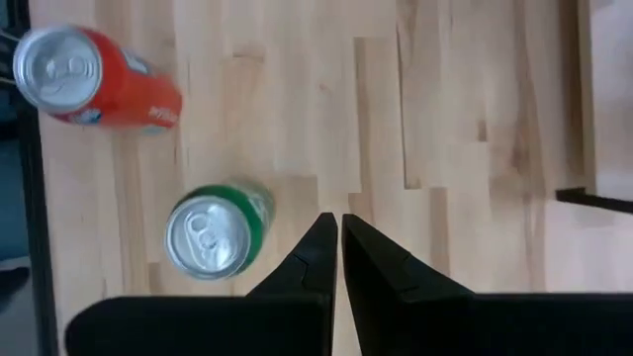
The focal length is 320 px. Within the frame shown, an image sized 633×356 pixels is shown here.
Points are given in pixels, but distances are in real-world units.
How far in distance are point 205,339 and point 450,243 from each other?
33.6 centimetres

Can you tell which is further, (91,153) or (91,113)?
(91,153)

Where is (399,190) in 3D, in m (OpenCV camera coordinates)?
(0.085, 0.015, 0.327)

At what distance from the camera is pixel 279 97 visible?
12.66 inches

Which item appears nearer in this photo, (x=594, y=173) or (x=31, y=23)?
(x=594, y=173)

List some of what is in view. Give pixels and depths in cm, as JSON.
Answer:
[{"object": "red can", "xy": [91, 77], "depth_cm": 20.2}]

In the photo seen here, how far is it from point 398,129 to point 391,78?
0.05 meters

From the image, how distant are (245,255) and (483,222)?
0.25 metres

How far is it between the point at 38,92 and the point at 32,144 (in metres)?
0.16

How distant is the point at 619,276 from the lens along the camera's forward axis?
0.33 metres

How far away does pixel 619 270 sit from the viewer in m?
0.33

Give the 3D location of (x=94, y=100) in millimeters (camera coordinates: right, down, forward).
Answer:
(-142, -48, 205)

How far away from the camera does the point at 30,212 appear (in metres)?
0.32

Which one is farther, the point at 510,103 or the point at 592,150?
the point at 510,103

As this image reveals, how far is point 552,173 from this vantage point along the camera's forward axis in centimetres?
32.8

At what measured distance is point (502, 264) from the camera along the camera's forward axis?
0.33 meters

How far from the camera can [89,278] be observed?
32.7 centimetres

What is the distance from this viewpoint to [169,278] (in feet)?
1.07
